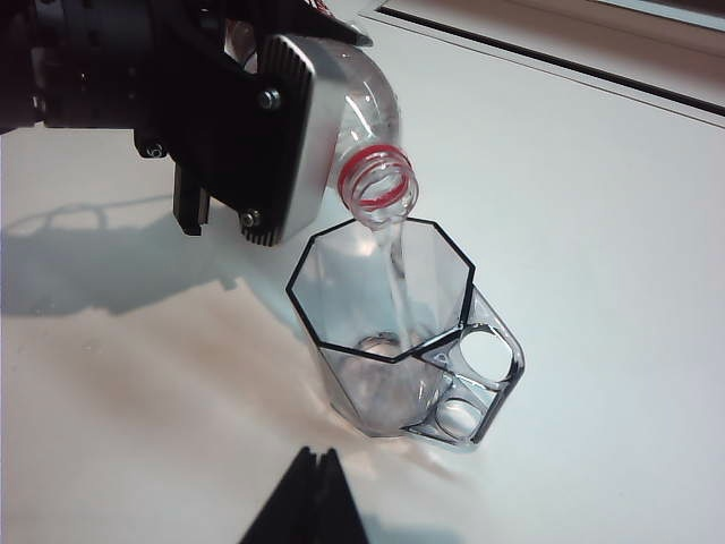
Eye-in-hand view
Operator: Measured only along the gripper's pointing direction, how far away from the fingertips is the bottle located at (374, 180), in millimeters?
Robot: 141 millimeters.
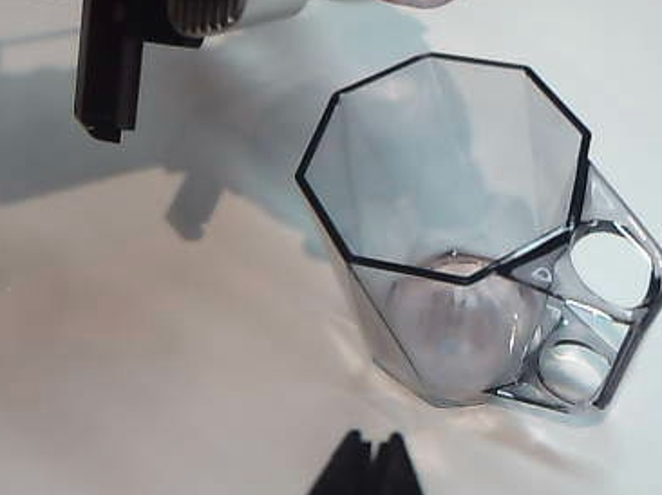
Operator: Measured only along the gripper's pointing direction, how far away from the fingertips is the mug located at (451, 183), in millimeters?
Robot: 173 millimeters.
